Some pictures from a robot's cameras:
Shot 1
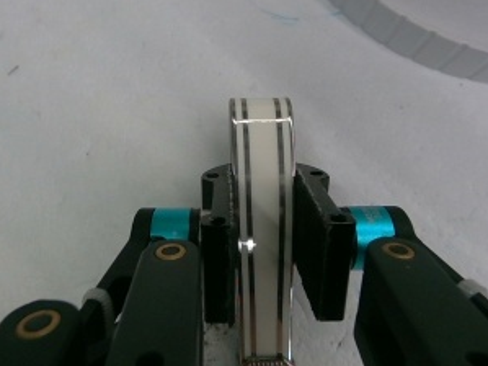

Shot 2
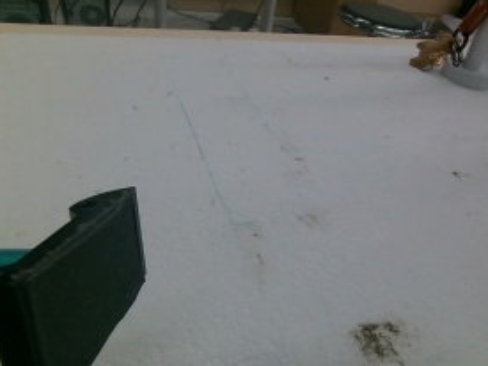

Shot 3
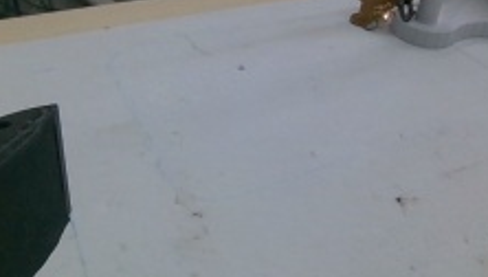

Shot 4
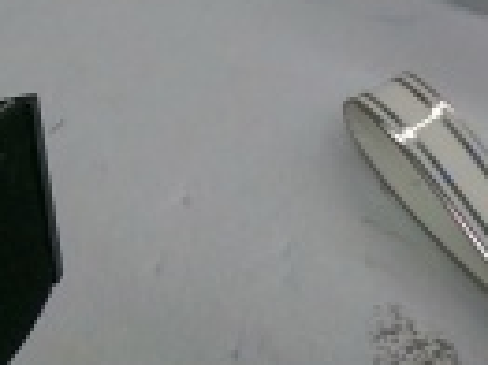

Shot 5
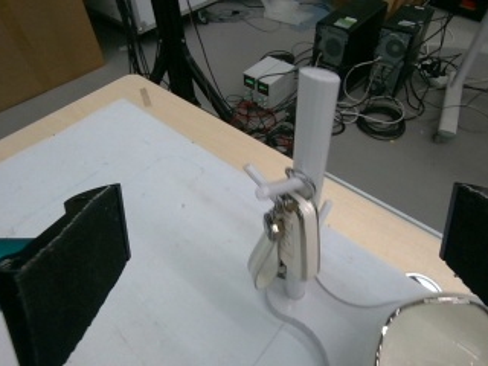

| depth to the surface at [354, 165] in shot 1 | 118 millimetres. |
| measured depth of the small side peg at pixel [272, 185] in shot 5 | 187 millimetres. |
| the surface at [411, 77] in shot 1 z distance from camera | 124 millimetres. |
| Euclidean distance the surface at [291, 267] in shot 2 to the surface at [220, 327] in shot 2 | 45 millimetres. |
